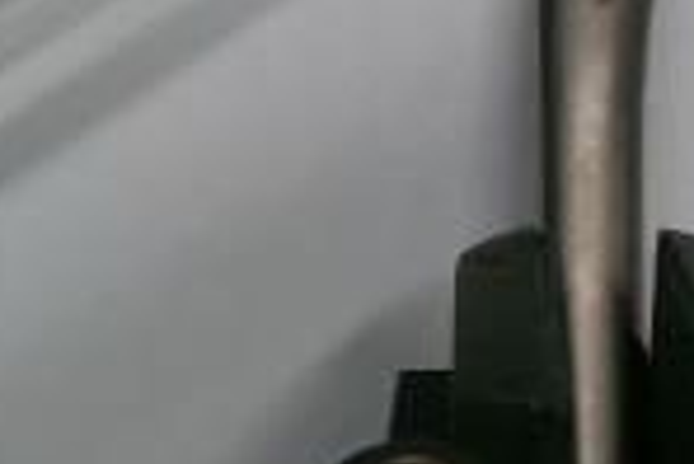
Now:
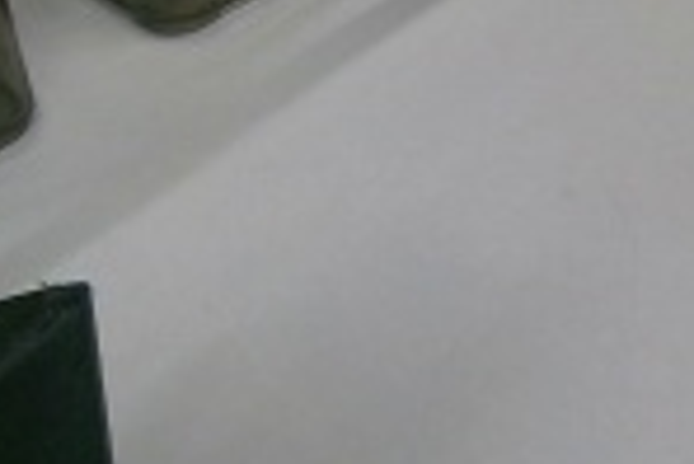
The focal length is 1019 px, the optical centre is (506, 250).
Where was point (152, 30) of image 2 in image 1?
out of view
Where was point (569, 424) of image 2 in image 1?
out of view
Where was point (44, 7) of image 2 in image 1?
out of view
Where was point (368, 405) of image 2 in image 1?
out of view
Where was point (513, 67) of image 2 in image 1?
out of view
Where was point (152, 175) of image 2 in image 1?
out of view
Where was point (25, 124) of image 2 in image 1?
out of view
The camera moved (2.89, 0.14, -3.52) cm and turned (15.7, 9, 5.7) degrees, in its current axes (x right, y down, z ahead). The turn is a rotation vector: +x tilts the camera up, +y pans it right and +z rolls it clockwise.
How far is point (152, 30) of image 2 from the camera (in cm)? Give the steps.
Same point in image 1: out of view, so can't triangulate
Depth ≈ 22.0 cm
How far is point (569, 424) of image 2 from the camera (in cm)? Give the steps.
Same point in image 1: out of view, so can't triangulate
Depth ≈ 16.6 cm
